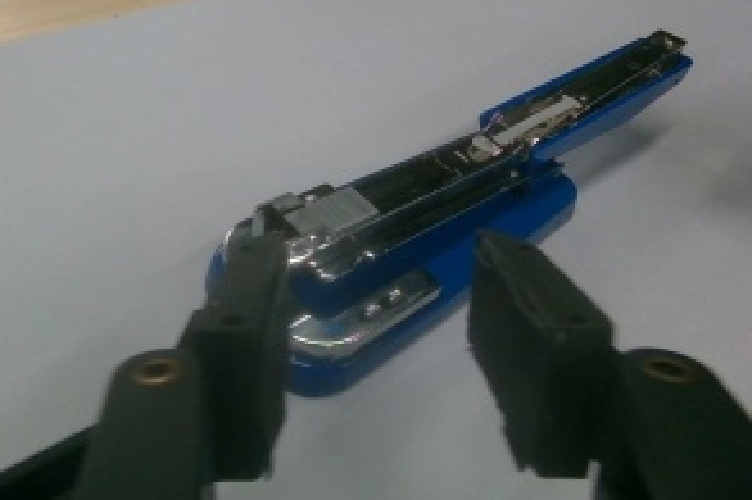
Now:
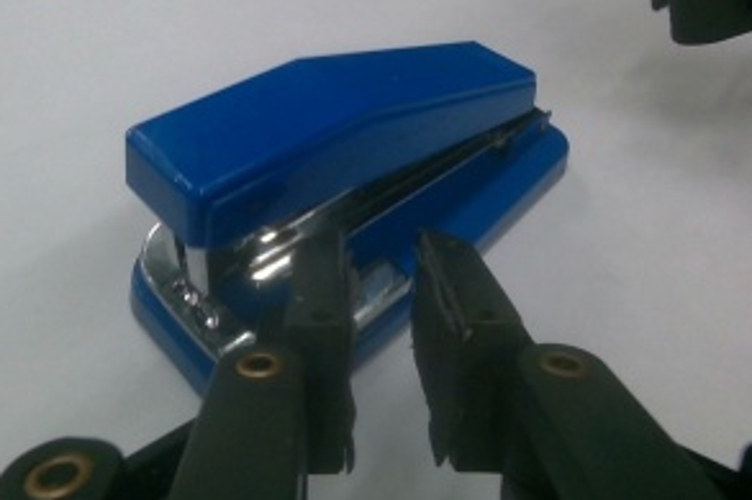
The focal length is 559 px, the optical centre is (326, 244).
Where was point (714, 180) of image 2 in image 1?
[702, 232]
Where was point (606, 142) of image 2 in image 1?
[610, 193]
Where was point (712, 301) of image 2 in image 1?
[693, 330]
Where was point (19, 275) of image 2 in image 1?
[115, 261]
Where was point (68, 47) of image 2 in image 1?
[152, 78]
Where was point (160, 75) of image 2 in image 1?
[230, 108]
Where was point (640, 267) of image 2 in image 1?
[633, 298]
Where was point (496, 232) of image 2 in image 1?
hidden
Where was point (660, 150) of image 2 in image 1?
[657, 203]
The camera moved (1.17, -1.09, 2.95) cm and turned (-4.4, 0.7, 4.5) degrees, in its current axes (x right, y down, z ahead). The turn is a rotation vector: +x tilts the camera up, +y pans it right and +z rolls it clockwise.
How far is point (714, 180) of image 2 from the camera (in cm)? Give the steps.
In image 1: (702, 232)
Lens distortion: small
With the camera's turn undone = (702, 232) rotated by (4.4, -0.7, -4.5) degrees = (691, 160)
Parallax in x = 691 − 714 = -23 px
Pixels from centre = 691 − 326 = 365 px
Depth = (focal length × move right − pixels from centre × move ahead) ÷ parallax = (559 × 1.17 − 365 × 2.95) ÷ (-23) = (654.03 − 1076.75) ÷ (-23) = -422.72 ÷ (-23) = 18.4 cm
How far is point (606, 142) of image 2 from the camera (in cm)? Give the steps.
In image 1: (610, 193)
Lens distortion: small
With the camera's turn undone = (610, 193) rotated by (4.4, -0.7, -4.5) degrees = (598, 128)
Parallax in y = 128 − 142 = -14 px
Pixels from centre = 128 − 244 = -116 px
Depth = (focal length × move down − pixels from centre × move ahead) ÷ parallax = (559 × (-1.09) − (-116) × 2.95) ÷ (-14) = (-609.31 − (-342.2)) ÷ (-14) = -267.11 ÷ (-14) = 19.1 cm
